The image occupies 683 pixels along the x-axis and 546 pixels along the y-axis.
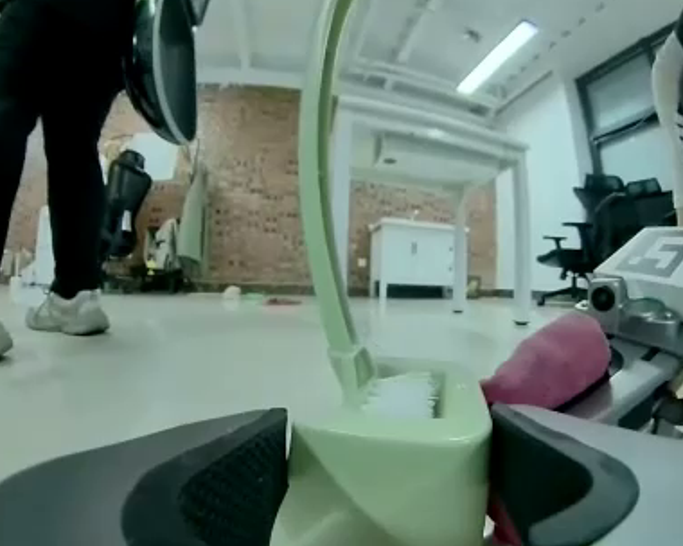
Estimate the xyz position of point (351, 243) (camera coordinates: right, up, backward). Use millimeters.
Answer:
(108, 335, -3049)

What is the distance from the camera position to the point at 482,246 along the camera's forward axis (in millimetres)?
3294

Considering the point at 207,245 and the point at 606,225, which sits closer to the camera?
the point at 606,225

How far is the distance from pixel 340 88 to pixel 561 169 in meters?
2.77

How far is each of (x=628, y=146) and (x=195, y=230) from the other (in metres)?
4.22

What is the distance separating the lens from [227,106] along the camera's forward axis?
287.7cm

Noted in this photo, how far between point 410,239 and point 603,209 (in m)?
1.75

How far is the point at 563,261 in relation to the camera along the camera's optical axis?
1.77 m

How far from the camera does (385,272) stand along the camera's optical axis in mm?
2642

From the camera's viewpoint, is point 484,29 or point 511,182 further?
point 511,182

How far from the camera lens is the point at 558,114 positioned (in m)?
2.22

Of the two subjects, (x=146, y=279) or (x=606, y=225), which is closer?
(x=606, y=225)

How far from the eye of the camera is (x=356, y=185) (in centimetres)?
308.1

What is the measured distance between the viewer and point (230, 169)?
2871 mm

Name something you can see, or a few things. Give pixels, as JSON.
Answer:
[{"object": "pale green plastic toilet brush", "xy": [324, 140]}, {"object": "pale green plastic holder", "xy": [385, 523]}]

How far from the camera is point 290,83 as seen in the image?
2.96m

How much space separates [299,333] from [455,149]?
86.3 centimetres

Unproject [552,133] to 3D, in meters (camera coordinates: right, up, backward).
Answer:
(2.354, 1.636, -2.335)
